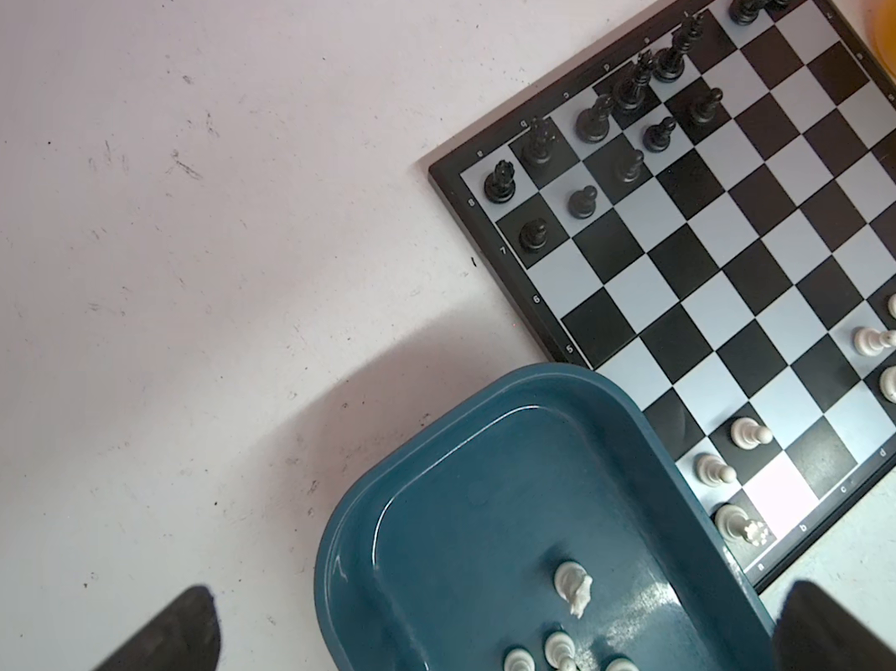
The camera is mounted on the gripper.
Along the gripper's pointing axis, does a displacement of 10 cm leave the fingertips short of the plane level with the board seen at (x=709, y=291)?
yes
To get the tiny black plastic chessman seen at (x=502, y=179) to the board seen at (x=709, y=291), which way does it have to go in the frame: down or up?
down
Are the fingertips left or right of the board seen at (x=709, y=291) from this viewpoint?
left
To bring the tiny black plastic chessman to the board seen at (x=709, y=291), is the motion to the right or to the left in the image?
right
